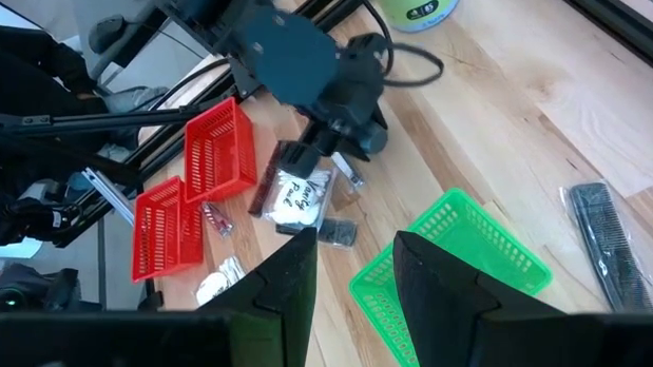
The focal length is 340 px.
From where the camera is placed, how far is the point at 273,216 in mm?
482

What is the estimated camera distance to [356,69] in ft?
1.00

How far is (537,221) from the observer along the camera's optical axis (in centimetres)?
34.0

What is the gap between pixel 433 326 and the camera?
2.99 inches

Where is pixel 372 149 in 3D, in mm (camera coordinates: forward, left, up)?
(392, -53, 39)

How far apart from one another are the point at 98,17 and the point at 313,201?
882 mm

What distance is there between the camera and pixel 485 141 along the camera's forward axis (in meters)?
0.39

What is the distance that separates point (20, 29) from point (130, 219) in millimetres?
1047

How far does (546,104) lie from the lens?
36.7 centimetres

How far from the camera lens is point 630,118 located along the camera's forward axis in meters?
0.33

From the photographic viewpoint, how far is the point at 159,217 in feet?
2.01

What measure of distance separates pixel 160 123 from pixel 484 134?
515 mm

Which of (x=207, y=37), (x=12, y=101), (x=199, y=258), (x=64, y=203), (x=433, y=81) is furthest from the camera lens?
(x=12, y=101)

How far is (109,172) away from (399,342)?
0.60m

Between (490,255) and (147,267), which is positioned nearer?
(490,255)

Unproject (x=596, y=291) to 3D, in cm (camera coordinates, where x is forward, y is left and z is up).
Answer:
(30.3, -23.9, -9.6)

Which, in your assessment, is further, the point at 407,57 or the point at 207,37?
the point at 407,57
